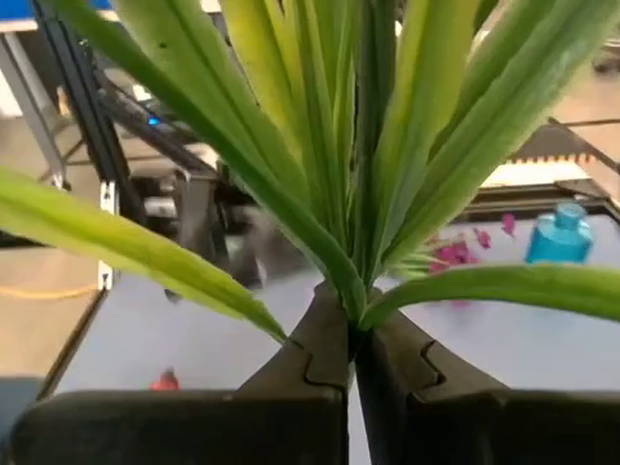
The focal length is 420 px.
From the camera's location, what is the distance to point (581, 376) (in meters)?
0.421

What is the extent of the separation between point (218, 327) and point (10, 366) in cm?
142.5

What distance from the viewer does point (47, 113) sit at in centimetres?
262.4

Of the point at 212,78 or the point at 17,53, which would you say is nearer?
the point at 212,78

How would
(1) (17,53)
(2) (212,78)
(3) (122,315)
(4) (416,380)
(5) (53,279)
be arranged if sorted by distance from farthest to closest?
(1) (17,53) → (5) (53,279) → (3) (122,315) → (2) (212,78) → (4) (416,380)

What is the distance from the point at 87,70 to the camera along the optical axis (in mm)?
516

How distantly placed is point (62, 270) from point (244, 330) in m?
1.794

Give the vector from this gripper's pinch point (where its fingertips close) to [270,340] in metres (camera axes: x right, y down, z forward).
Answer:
(-0.057, 0.107, 0.380)

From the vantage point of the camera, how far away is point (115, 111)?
547 mm

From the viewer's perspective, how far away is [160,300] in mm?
557

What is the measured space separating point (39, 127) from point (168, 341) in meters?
2.442

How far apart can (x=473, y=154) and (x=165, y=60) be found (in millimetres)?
68

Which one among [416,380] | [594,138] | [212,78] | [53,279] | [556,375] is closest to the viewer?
[416,380]

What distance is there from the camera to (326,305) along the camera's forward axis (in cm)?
9.1

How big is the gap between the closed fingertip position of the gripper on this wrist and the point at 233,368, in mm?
387

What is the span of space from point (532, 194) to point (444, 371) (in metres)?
0.708

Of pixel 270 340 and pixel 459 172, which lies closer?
pixel 459 172

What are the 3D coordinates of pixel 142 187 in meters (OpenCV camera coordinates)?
(-0.257, -0.069, 0.641)

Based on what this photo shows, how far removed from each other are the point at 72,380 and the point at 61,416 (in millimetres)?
512

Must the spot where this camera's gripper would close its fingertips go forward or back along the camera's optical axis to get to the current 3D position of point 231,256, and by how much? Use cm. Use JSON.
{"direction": "forward", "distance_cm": 17.0}

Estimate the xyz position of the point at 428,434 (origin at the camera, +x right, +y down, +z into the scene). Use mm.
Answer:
(15, 26, 53)

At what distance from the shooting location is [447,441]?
0.156 ft

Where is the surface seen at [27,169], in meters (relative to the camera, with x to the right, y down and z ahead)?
(-1.838, -0.408, 2.695)

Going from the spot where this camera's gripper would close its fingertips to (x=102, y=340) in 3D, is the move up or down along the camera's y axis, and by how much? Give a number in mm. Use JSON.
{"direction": "down", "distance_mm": 113}

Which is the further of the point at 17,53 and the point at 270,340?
the point at 17,53

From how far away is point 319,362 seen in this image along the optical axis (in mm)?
66

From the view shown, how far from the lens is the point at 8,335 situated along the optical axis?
161.6 centimetres
